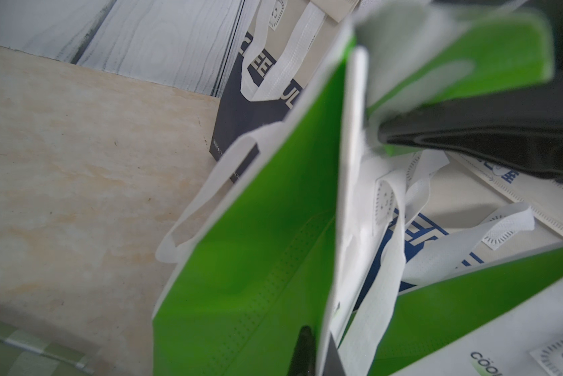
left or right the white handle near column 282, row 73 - Left
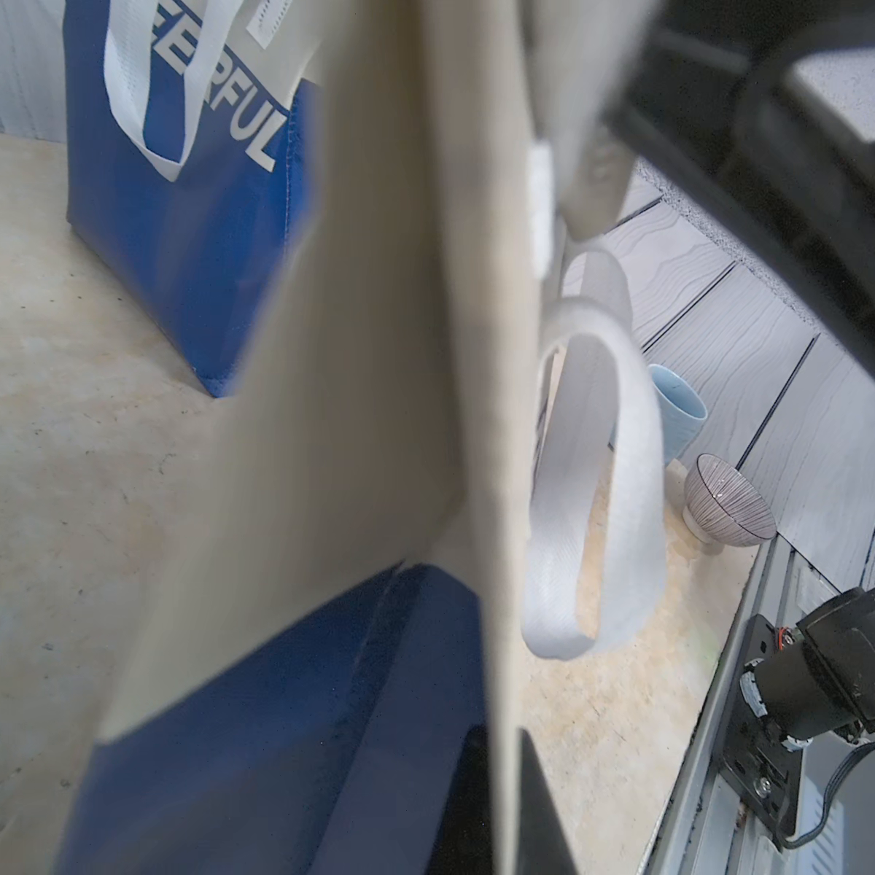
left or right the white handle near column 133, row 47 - Left
